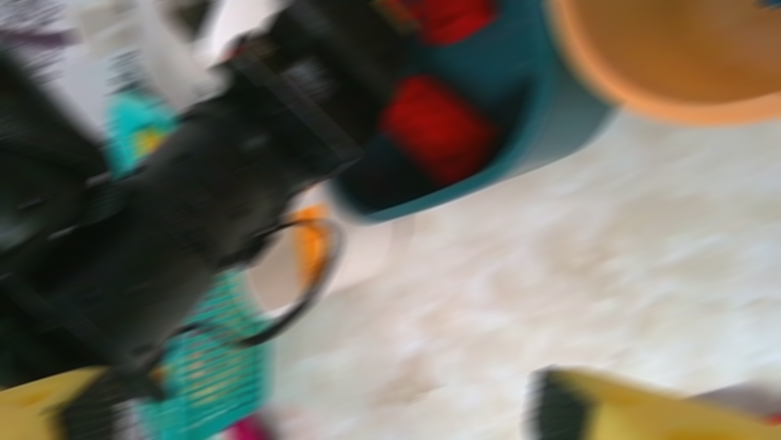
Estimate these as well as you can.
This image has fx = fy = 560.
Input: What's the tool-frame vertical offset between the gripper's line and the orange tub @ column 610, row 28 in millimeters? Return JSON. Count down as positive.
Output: {"down_mm": -40}
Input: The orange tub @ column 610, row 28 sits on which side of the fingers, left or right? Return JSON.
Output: {"result": "right"}
